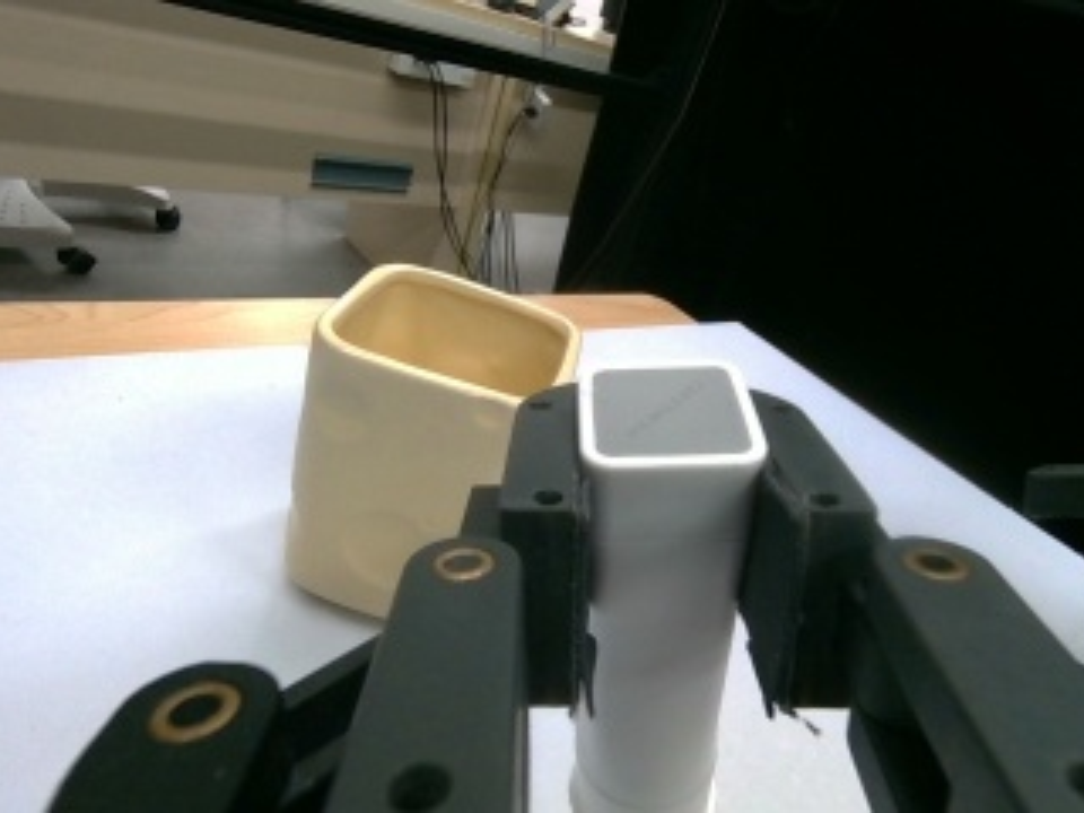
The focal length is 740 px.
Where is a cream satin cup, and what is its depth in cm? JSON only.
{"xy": [438, 347], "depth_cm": 29.8}
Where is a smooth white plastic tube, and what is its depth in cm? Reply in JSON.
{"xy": [672, 438], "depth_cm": 9.2}
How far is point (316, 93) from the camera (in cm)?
136.4
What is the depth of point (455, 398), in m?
0.219
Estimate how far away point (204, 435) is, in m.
0.336
